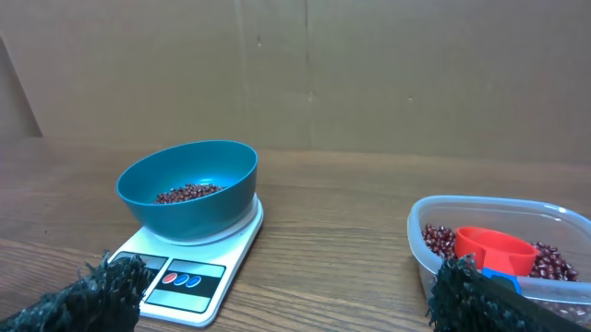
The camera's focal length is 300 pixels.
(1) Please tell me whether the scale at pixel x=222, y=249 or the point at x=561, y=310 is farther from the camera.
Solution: the scale at pixel x=222, y=249
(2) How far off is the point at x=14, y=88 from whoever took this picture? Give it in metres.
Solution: 0.822 metres
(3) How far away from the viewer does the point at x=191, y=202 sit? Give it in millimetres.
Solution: 295 millimetres
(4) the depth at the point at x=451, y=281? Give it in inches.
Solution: 3.5 inches
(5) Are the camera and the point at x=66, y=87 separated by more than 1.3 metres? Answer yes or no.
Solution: no
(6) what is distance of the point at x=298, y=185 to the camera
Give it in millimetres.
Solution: 516 millimetres
